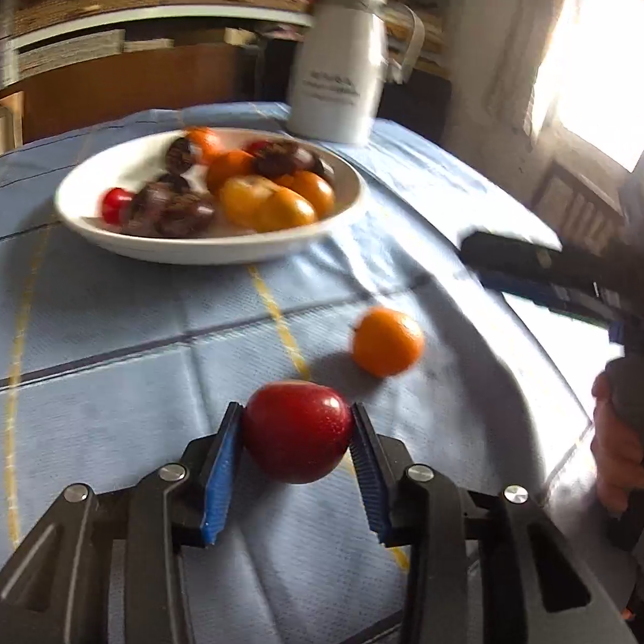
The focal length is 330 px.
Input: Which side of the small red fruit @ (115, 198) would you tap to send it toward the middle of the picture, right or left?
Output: left
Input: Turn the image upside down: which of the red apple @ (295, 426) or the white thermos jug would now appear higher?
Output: the red apple
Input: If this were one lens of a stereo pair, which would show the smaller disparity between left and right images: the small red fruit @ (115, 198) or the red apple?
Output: the small red fruit
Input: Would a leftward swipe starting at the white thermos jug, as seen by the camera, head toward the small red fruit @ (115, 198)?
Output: yes
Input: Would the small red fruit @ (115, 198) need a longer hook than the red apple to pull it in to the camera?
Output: yes
